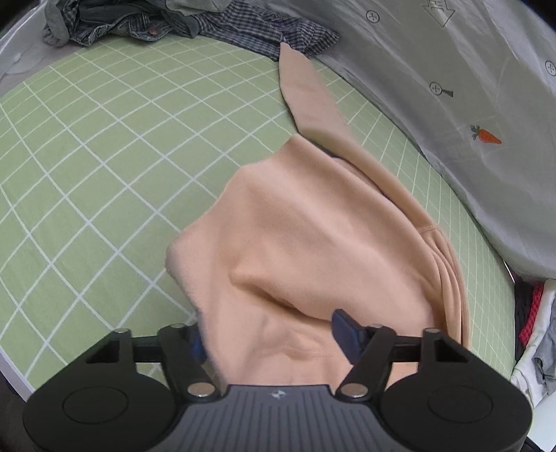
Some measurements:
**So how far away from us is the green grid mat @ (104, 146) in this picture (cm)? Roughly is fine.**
It's roughly 20cm from the lens.

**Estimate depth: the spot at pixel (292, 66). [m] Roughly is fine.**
Estimated at 0.38m.

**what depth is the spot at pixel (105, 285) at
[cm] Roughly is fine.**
Depth: 16cm.

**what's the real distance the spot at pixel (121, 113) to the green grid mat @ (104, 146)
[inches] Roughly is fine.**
Around 2in.

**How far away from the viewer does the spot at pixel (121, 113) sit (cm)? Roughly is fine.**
It's roughly 21cm from the lens.

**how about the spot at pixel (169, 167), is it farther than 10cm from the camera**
Yes.

